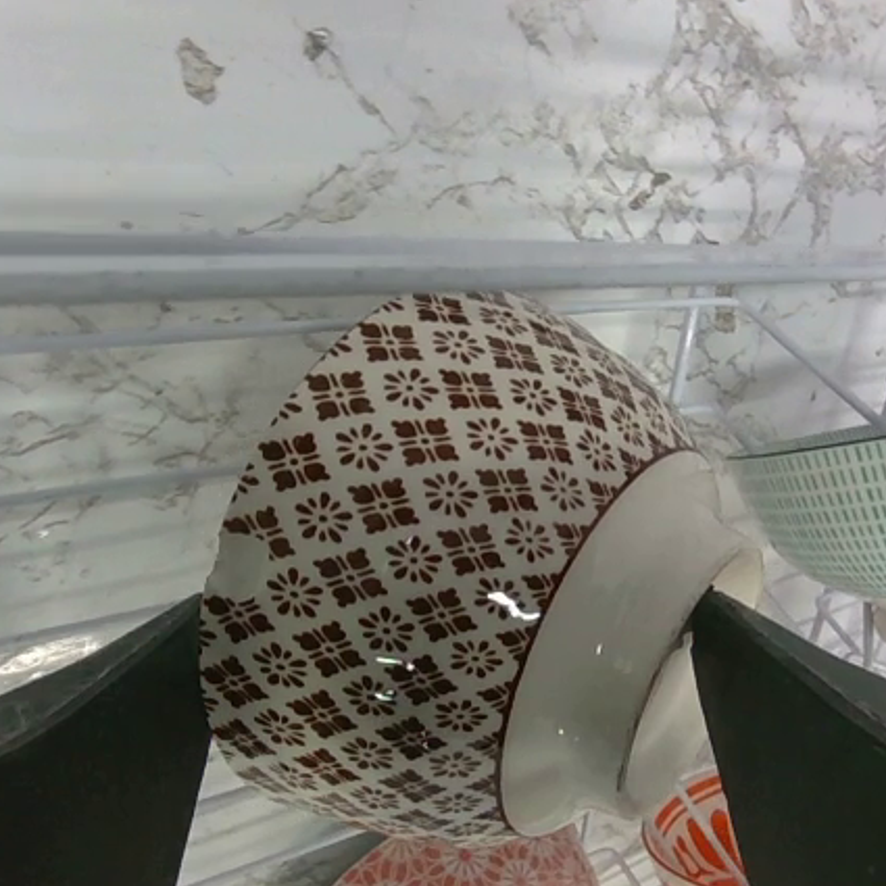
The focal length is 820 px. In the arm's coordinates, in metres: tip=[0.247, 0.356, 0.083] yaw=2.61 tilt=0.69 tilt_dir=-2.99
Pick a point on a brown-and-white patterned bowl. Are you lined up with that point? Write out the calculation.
Brown-and-white patterned bowl: pixel (474, 538)
Going straight down, the gripper lands at: (457, 613)
Error right in the picture: about -0.009 m (measured parallel to the ground, though from here the point appears right of the landing spot)
Error up in the picture: about 0.026 m
Picture right, in the arm's axes = (cos(yaw), sin(yaw)) = (cos(2.61), sin(2.61)) = (-0.862, 0.507)
Picture up, in the arm's axes = (-sin(yaw), cos(yaw)) = (-0.507, -0.862)
Move = error right * picture right + error up * picture up = -0.009 * (-0.862, 0.507) + 0.026 * (-0.507, -0.862) = (-0.005, -0.027) m
Target = tip + move = (0.247, 0.356) + (-0.005, -0.027) = (0.242, 0.329) m
Length of the move = sqrt((-0.005)^2 + (-0.027)^2) = 0.027 m
Lined up (within 0.02 m)? 0.027 >= 0.02, so no
